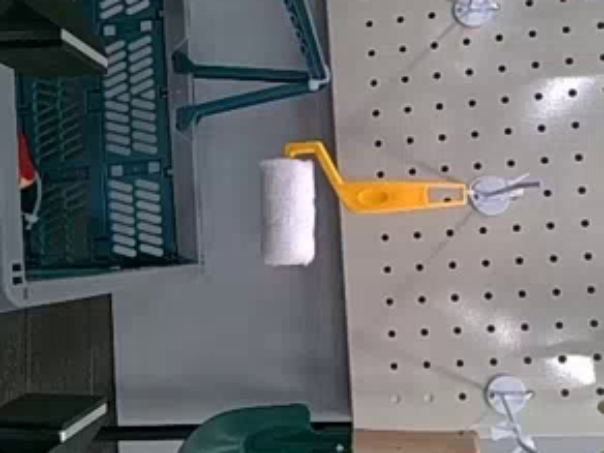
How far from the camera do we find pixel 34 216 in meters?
0.378

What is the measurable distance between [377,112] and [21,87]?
1.022 ft

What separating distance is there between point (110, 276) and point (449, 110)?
31.7cm

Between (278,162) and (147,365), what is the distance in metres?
0.288

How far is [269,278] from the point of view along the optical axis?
18.26 inches

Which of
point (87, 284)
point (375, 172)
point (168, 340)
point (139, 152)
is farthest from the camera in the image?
point (168, 340)

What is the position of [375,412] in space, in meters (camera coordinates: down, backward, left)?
(0.169, -0.397, -0.067)

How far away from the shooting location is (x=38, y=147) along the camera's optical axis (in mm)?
388

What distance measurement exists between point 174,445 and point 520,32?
0.533 m

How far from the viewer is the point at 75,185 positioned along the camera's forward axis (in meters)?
0.381

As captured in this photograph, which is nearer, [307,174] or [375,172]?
[307,174]

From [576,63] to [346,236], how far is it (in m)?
0.256

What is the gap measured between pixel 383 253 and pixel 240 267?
0.153m

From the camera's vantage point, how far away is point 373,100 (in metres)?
0.418

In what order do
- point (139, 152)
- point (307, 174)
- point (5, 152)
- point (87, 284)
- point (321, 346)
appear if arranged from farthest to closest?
point (321, 346)
point (139, 152)
point (307, 174)
point (87, 284)
point (5, 152)

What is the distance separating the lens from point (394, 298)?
0.401m

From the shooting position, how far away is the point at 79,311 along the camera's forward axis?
44.9 cm

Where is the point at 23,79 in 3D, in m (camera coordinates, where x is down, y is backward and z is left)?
(-0.126, -0.395, 0.237)

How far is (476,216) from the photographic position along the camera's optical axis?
15.46 inches

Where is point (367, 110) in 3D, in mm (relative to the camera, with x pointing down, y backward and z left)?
(-108, -418, -61)

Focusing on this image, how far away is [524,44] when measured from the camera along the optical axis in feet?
1.297

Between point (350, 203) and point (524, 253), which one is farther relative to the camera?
point (524, 253)

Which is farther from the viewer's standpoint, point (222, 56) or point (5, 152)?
point (222, 56)
